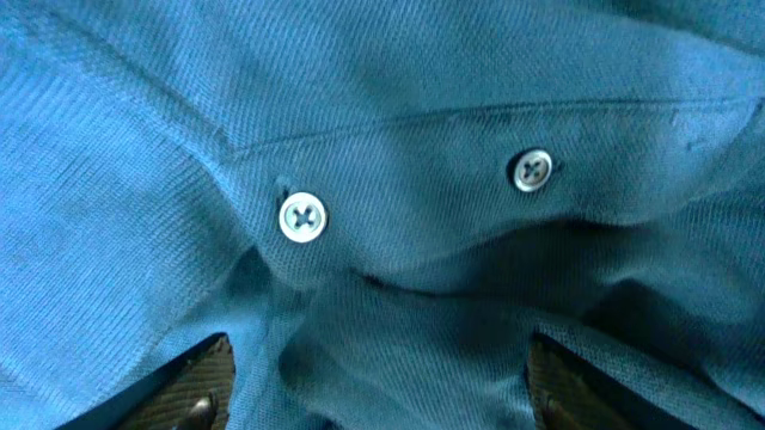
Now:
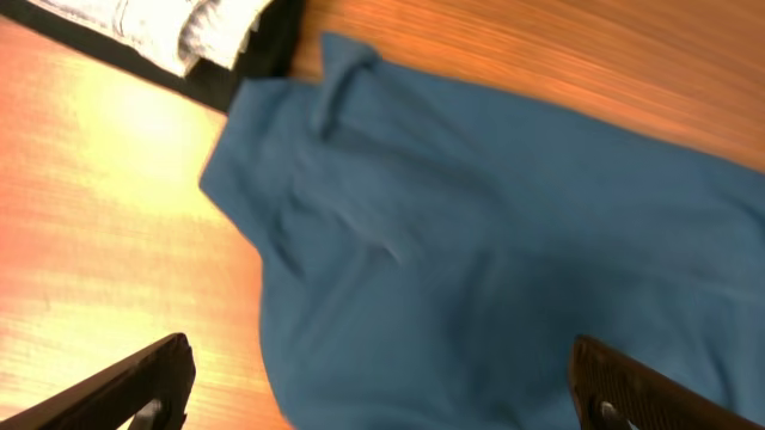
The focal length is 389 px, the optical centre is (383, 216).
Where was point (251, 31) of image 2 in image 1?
out of view
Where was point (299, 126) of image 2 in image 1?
out of view
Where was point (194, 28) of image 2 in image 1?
out of view
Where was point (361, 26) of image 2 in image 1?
out of view
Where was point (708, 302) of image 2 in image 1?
out of view
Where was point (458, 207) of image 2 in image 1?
out of view
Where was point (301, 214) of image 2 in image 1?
out of view
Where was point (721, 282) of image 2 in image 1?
out of view
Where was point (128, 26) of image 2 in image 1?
out of view
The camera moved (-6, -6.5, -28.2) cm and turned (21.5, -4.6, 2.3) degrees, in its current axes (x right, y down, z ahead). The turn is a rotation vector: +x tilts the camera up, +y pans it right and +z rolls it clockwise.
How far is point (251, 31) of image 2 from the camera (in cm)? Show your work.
In image 1: out of view, so can't triangulate
Estimated depth ≈ 30.7 cm
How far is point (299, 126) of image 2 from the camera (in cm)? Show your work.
In image 1: out of view, so can't triangulate
Estimated depth ≈ 34.8 cm
